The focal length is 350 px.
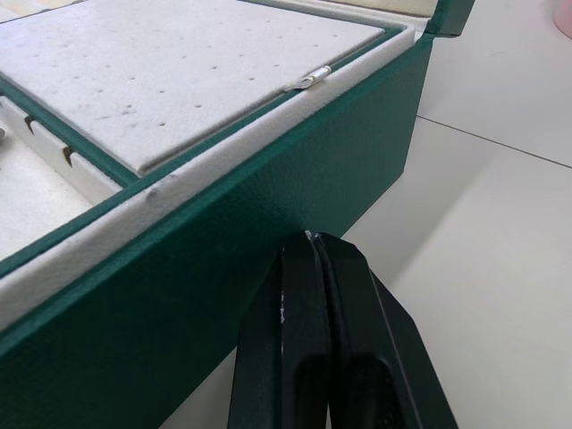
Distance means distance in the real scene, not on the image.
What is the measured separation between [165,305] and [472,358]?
8.4 cm

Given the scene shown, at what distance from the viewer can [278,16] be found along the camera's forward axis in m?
0.131

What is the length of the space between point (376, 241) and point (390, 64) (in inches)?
2.37

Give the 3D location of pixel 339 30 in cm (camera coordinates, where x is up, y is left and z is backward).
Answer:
(6.2, -1.8, -11.5)

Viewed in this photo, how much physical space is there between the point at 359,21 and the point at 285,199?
0.263ft

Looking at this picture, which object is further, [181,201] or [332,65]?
[332,65]

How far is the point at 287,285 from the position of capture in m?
0.069

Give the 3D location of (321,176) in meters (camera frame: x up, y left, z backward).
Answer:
(0.011, -0.010, -0.098)

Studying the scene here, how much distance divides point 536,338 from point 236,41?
0.130 metres

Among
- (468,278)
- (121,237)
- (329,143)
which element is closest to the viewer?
(121,237)

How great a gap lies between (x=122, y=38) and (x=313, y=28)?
0.228ft

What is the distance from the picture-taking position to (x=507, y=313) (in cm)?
10.7

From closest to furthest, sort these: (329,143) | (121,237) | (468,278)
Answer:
(121,237) → (329,143) → (468,278)

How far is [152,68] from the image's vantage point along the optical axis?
10.6 centimetres

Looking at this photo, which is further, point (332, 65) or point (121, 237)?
point (332, 65)

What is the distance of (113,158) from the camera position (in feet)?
0.246

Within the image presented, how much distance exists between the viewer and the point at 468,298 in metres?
0.111

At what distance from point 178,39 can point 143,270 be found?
92mm

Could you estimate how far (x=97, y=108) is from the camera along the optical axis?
3.56 inches

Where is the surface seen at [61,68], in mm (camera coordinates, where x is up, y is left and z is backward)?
(48, 73, -112)

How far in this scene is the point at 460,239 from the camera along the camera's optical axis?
0.420 feet

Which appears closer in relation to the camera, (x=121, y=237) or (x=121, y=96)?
(x=121, y=237)

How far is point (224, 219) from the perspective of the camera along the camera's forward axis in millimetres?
74
